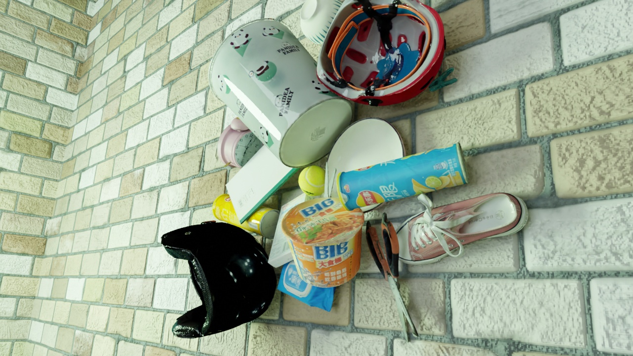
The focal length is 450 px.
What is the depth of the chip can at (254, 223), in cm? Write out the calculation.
Edge pixels: (212, 205), (276, 225)
Real size across the view ≈ 16.4 cm
Apparent size = √((276 − 212)² + (225 − 205)²) = 67 px
Distance from the camera = focal length × real size / apparent size = 450 × 16.4 / 67 = 110.1 cm
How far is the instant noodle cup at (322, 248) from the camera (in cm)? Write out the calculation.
Edge pixels: (324, 197), (324, 287)
Real size across the view ≈ 16.6 cm
Apparent size = 287 − 197 = 90 px
Distance from the camera = focal length × real size / apparent size = 450 × 16.6 / 90 = 83.0 cm
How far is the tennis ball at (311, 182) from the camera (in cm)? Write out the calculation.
Edge pixels: (312, 165), (312, 196)
Real size across the view ≈ 6.6 cm
Apparent size = 196 − 165 = 31 px
Distance from the camera = focal length × real size / apparent size = 450 × 6.6 / 31 = 95.8 cm
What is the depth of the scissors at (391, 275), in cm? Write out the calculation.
Edge pixels: (368, 221), (409, 341)
Real size across the view ≈ 21.8 cm
Apparent size = √((409 − 368)² + (341 − 221)²) = 127 px
Distance from the camera = focal length × real size / apparent size = 450 × 21.8 / 127 = 77.2 cm
